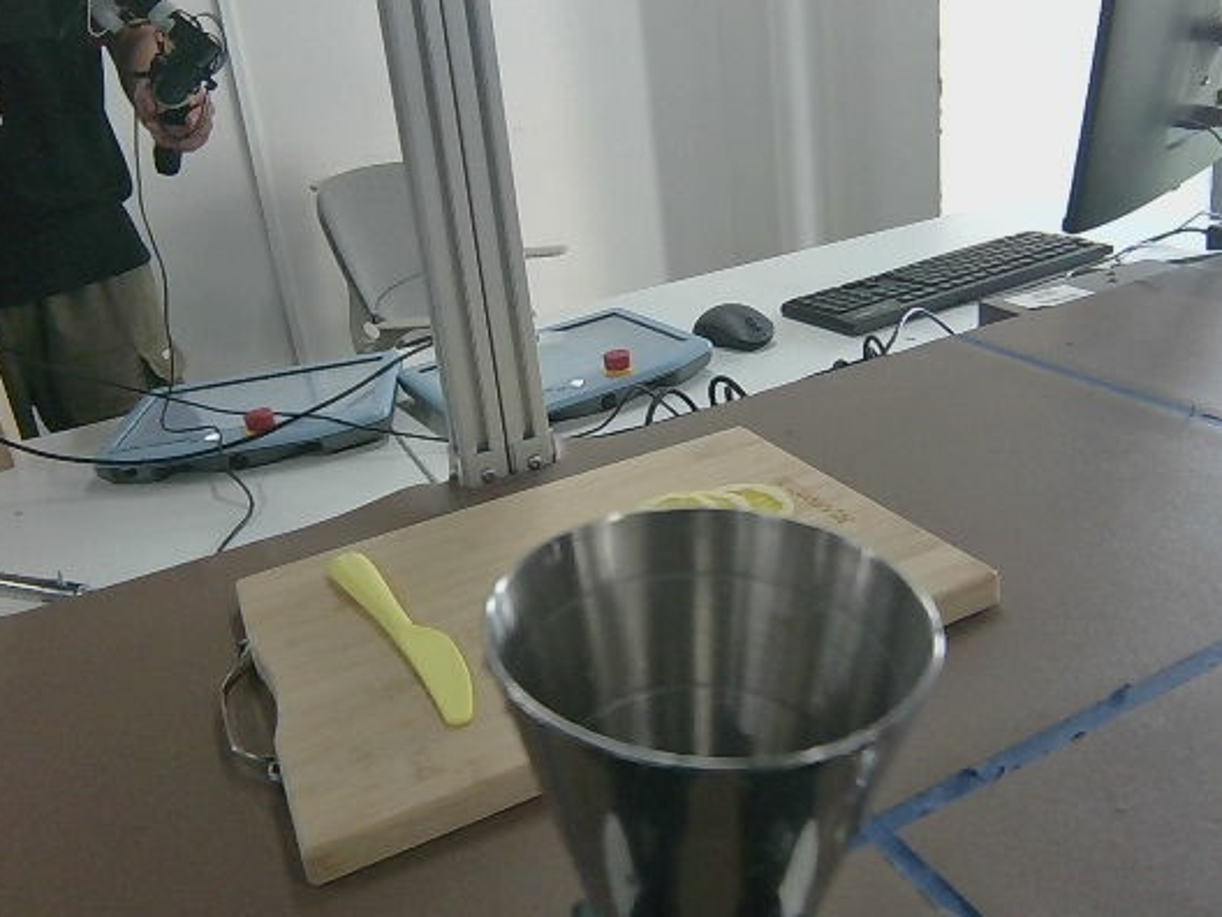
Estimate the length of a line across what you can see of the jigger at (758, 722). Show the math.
True span ~ 6.2 cm
Endpoints: (517, 722), (906, 722)
Apparent span = 906 - 517 = 389 px
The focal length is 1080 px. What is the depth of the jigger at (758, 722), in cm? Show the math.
Distance = focal length * true span / apparent span = 1080 * 6.2 / 389 = 17.2 cm
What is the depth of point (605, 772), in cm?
16.5
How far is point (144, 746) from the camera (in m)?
0.490
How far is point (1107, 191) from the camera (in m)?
1.020
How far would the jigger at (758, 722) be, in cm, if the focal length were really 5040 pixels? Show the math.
Distance = focal length * true span / apparent span = 5040 * 6.2 / 389 = 80.3 cm
